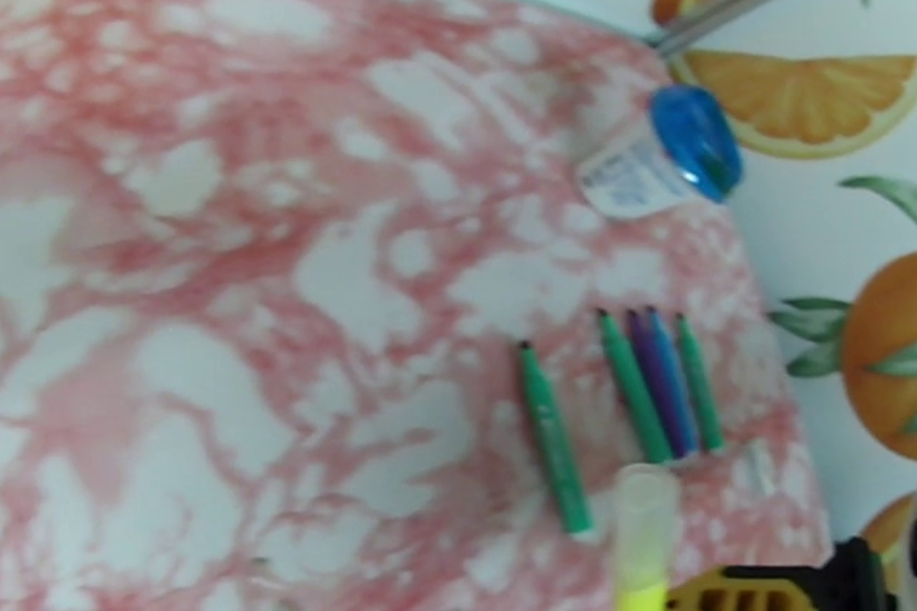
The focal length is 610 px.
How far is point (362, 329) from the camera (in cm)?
29.2
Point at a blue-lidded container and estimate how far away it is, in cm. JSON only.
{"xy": [663, 160], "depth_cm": 39.8}
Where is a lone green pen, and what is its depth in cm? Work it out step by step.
Position in the image: (554, 437)
Endpoints: (522, 341), (580, 533)
Size in the image = sqrt((580 - 522)^2 + (533 - 341)^2) = 201 px
Actual size: about 11.9 cm
Distance from the camera = focal length * actual size / size in the image = 610 * 11.9 / 201 = 36.1 cm
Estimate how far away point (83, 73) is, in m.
0.197
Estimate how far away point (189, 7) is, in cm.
24.4
